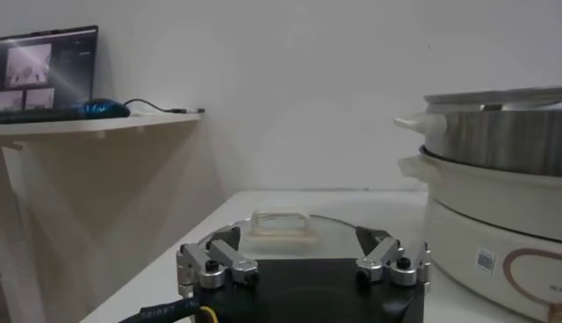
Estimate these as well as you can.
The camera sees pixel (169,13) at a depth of 29.4in.
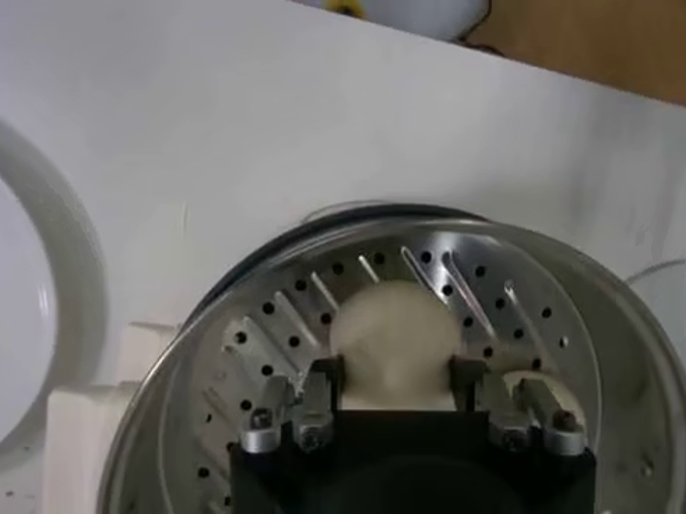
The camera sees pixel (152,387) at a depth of 8.4in.
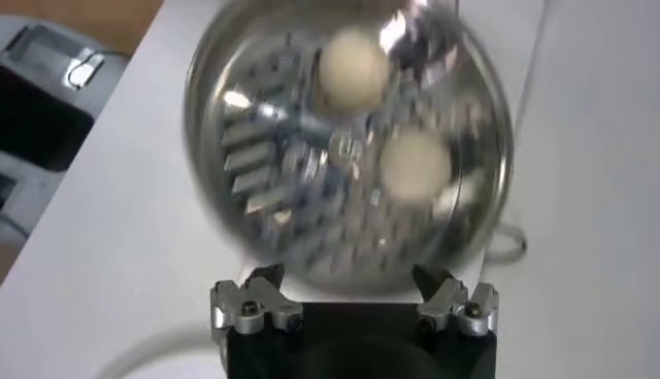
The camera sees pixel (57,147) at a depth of 33.6in.
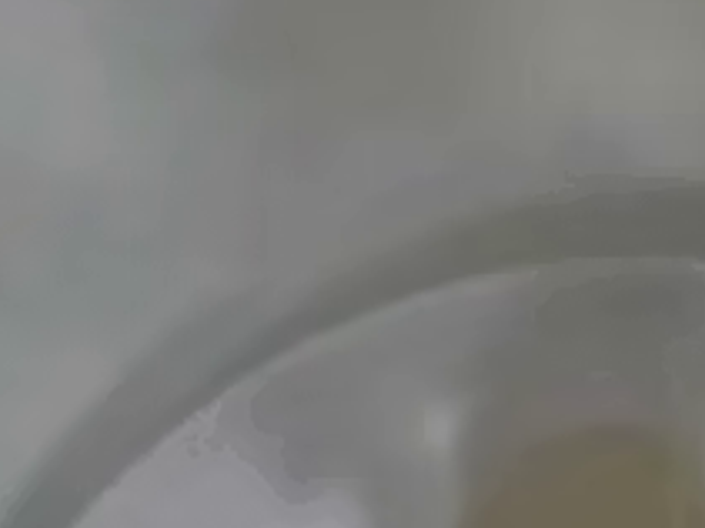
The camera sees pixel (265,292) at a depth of 10.1in.
